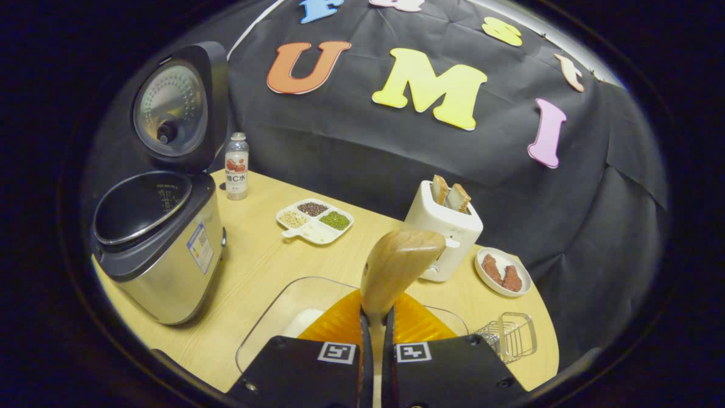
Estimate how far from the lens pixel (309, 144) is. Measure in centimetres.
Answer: 65 centimetres
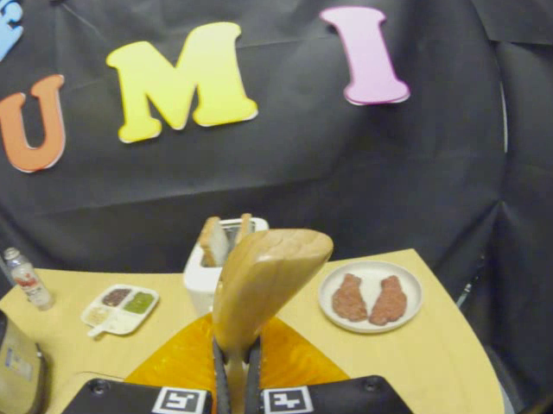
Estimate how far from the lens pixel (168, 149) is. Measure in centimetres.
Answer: 64 centimetres
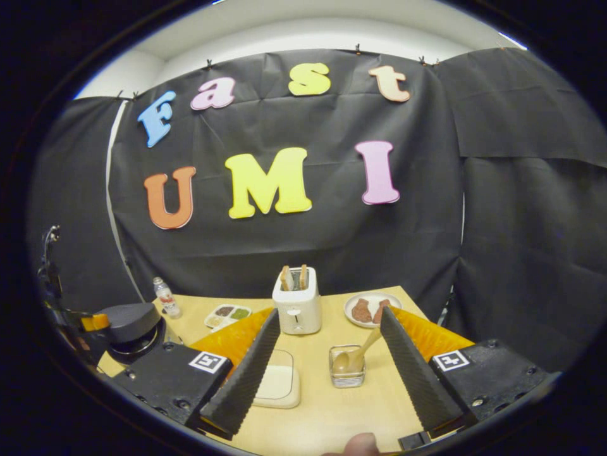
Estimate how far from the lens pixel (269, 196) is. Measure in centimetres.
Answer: 84 centimetres
